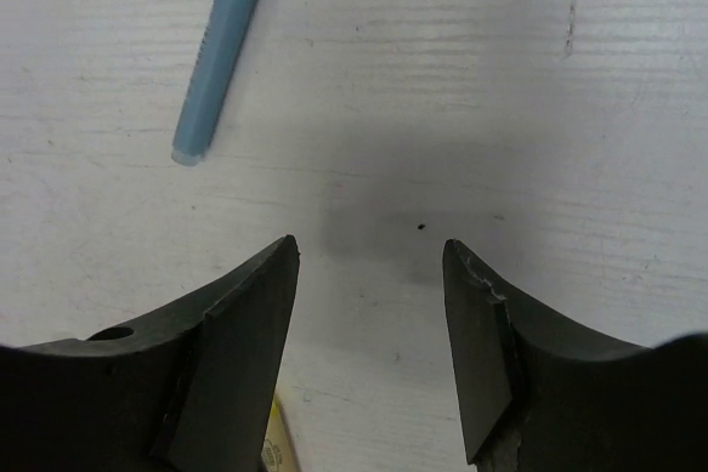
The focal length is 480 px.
Centering the tool tip on the yellow highlighter calls for a sideways translation of 4 cm to the left.
